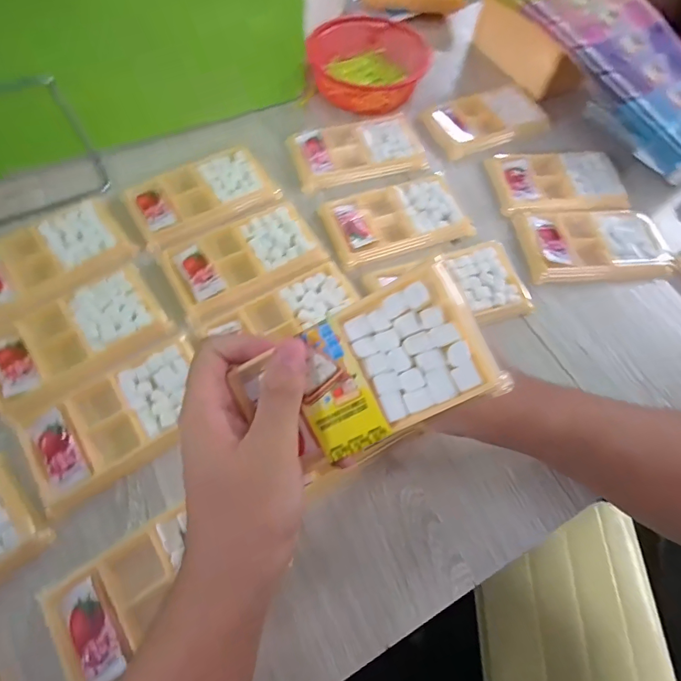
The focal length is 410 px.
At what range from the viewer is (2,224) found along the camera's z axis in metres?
0.380

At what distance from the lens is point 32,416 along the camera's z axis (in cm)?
30.0

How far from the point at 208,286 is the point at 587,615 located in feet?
1.467

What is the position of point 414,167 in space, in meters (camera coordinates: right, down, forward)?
(0.077, -0.181, 0.432)

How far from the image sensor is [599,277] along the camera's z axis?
0.381m

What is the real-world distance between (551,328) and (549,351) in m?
0.023

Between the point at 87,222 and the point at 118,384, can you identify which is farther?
the point at 87,222

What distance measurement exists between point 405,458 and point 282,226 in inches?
9.16

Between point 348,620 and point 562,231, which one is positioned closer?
point 348,620

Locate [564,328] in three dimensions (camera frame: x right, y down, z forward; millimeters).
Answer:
(196, -11, 359)

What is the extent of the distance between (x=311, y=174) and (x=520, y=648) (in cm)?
48.8

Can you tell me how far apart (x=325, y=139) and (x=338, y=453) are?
0.350m

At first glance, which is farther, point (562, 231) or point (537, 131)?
point (537, 131)

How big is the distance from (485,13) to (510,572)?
63.4cm

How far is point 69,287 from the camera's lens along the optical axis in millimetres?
349

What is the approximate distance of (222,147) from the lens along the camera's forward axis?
45.3 cm

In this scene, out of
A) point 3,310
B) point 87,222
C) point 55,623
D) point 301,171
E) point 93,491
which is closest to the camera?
point 55,623

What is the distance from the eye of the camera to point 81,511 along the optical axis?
0.282m

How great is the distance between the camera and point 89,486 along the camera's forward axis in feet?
0.938

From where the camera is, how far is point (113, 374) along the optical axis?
1.041 feet

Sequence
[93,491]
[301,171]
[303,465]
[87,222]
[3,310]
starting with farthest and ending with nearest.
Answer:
[301,171], [87,222], [3,310], [93,491], [303,465]

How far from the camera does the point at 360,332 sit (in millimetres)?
212

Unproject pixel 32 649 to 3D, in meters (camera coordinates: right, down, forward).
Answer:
(-0.185, 0.186, 0.251)
